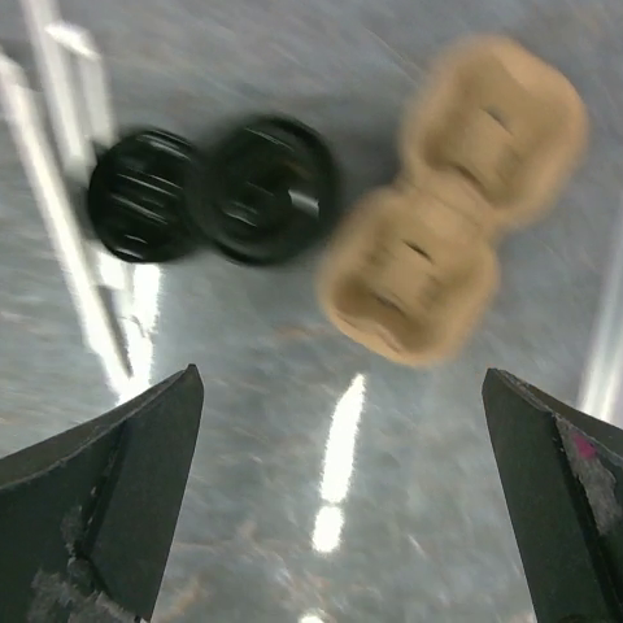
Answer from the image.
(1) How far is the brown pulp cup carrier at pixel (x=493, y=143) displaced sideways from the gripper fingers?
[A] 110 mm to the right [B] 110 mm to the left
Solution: A
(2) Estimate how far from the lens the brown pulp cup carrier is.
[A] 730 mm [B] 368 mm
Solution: B
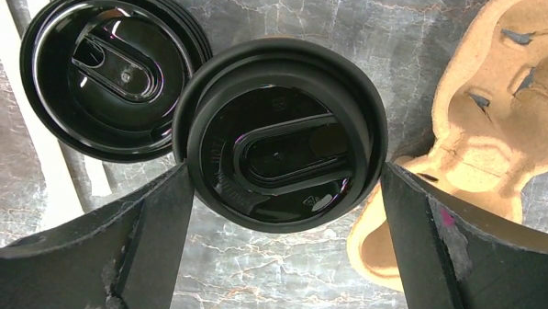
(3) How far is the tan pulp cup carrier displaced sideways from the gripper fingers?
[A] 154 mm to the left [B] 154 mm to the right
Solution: B
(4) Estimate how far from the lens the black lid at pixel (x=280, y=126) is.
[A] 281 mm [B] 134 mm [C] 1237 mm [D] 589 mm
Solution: B
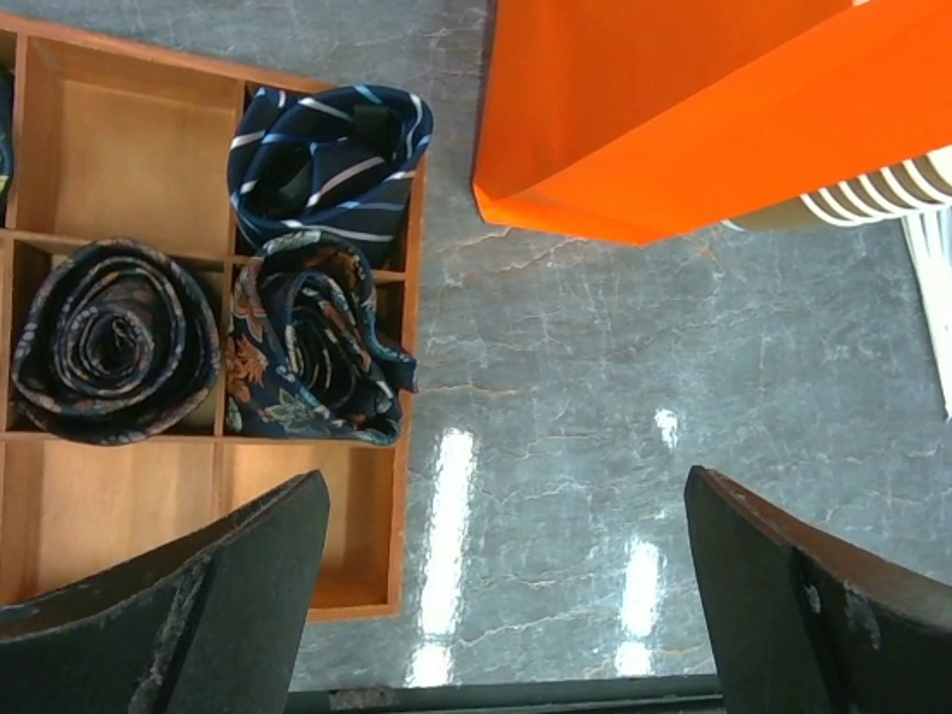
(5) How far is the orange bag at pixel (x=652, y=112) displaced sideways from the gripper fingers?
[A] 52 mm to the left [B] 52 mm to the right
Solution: B
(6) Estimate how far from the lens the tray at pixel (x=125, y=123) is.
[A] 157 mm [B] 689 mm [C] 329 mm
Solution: C
